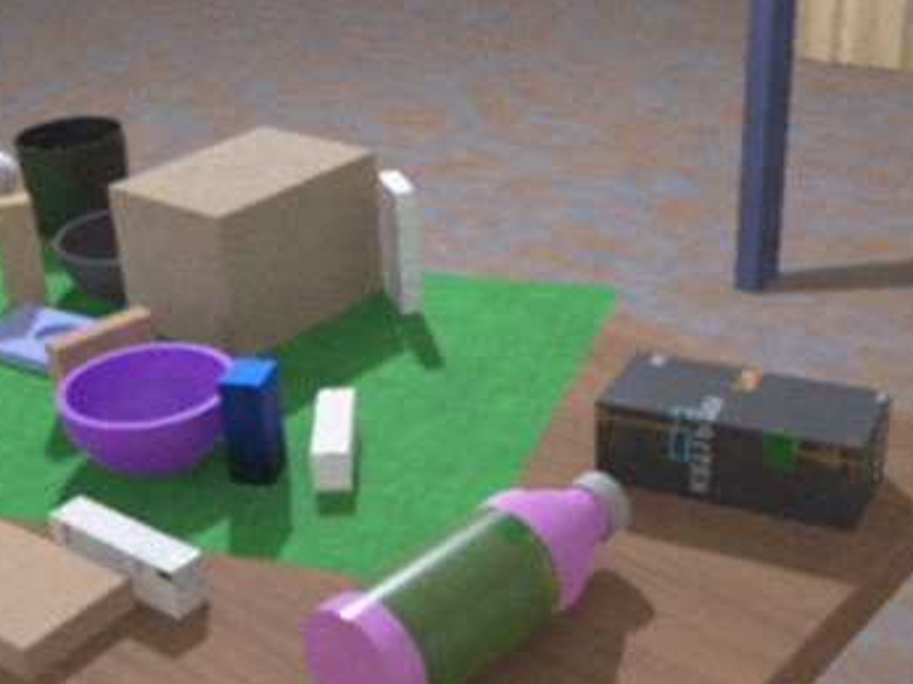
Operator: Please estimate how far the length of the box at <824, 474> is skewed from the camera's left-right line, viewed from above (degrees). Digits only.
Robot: 26
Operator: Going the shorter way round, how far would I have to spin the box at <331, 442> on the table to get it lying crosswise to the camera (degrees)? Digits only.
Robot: 89
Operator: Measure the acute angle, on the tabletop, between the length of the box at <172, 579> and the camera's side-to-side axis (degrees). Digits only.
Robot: 37
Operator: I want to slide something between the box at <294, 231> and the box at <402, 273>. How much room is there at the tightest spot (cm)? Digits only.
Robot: 0.6
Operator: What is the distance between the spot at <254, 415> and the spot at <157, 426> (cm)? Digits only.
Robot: 5.0
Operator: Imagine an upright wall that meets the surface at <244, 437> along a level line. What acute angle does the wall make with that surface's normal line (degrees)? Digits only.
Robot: 90
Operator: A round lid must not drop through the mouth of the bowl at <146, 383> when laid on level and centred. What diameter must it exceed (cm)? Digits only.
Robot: 8.9
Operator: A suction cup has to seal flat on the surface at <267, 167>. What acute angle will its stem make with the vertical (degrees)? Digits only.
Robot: 0
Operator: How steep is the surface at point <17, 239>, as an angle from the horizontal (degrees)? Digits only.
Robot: 90
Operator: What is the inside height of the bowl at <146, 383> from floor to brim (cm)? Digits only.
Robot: 3.7
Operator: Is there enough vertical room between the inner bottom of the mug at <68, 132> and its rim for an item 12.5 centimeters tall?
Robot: No
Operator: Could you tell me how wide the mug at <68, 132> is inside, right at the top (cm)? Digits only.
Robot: 8.2
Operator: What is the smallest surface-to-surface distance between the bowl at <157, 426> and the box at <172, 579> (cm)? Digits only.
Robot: 4.1
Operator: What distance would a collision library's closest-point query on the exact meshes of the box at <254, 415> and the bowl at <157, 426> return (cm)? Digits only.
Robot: 0.4
